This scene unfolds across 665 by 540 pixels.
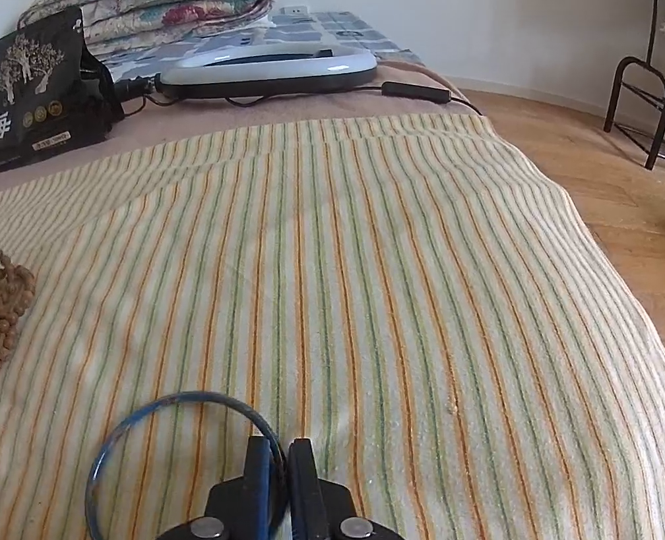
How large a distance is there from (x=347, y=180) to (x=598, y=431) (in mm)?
184

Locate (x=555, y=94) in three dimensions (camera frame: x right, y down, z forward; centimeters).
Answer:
(104.4, -84.4, 155.0)

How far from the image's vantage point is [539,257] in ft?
0.634

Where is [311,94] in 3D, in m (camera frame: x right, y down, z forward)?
(-0.015, -0.178, 0.384)

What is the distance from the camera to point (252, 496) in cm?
8.3

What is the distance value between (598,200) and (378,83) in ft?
2.809

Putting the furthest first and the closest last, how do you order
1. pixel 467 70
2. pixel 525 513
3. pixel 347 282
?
pixel 467 70 → pixel 347 282 → pixel 525 513

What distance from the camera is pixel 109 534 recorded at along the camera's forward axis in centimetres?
9.4

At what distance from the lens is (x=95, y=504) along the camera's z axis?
100 mm

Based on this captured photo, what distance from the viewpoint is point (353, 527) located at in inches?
2.79

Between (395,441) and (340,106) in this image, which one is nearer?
(395,441)

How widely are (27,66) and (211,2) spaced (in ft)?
2.587

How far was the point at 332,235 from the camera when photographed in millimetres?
199

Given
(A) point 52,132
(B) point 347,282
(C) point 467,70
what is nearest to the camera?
(B) point 347,282

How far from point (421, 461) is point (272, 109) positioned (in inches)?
12.77

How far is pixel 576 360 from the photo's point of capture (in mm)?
147

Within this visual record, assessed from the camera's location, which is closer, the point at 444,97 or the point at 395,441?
the point at 395,441

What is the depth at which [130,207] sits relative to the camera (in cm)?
22.5

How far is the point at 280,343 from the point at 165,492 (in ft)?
0.229

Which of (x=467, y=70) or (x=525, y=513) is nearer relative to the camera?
(x=525, y=513)

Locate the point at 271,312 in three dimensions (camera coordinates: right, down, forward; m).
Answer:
(-0.025, 0.017, 0.163)

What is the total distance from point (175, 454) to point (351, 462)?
5.8 centimetres

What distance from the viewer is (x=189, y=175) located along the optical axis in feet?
0.814
